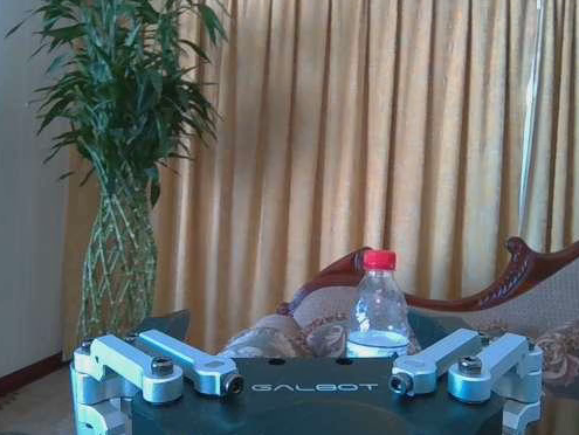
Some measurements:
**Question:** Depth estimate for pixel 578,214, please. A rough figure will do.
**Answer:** 223 centimeters.

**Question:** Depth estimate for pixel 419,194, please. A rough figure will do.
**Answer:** 233 centimeters.

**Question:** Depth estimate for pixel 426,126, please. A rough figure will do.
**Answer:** 233 centimeters.

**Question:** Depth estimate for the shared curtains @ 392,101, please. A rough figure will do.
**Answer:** 237 centimeters.

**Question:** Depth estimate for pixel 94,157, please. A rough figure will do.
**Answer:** 192 centimeters.

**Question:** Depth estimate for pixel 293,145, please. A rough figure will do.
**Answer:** 249 centimeters.

